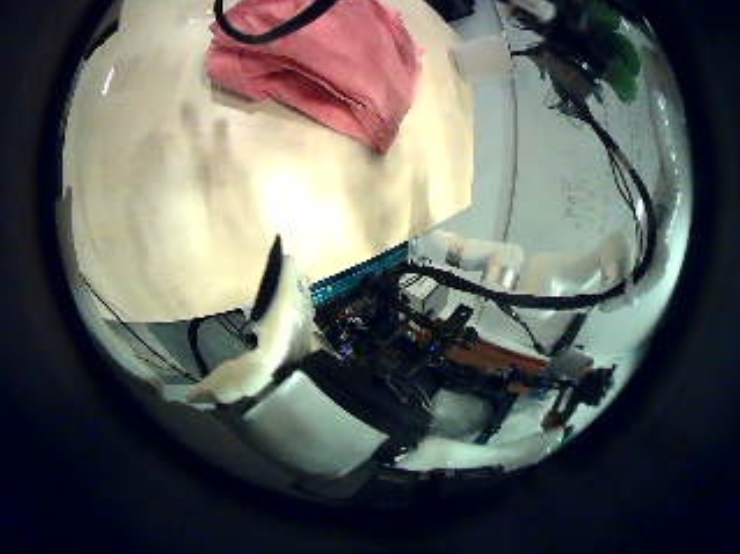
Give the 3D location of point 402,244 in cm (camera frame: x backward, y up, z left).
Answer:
(-52.8, 9.3, -9.7)

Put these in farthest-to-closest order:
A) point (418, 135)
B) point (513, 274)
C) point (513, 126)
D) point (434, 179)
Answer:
point (513, 126) > point (434, 179) > point (513, 274) > point (418, 135)

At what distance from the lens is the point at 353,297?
498mm

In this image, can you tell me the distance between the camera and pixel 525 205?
0.823 meters

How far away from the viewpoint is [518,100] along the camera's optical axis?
1.438 ft

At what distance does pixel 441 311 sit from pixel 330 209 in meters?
1.657

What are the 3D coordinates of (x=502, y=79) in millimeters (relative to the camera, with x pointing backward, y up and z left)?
(-397, 1013, -846)

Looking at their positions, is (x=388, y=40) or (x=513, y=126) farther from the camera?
(x=513, y=126)

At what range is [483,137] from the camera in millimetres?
729

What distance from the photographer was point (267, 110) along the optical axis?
12.7 cm

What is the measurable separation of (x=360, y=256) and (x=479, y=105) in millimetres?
1201

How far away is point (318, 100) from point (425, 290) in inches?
50.86

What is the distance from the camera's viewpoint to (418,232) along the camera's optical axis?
477 millimetres

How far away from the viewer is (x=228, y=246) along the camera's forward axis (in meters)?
0.201

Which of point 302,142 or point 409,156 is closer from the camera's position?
point 302,142

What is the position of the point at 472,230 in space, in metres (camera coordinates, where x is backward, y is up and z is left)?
(-1.174, 0.278, -0.753)

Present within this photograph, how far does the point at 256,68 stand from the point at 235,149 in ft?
0.329

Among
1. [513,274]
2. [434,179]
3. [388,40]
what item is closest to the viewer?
[388,40]

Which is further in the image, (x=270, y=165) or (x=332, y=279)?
(x=332, y=279)

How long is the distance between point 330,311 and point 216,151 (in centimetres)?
41.0

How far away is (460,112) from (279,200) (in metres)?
0.648

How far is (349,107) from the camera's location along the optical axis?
0.156m

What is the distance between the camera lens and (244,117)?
0.118 metres
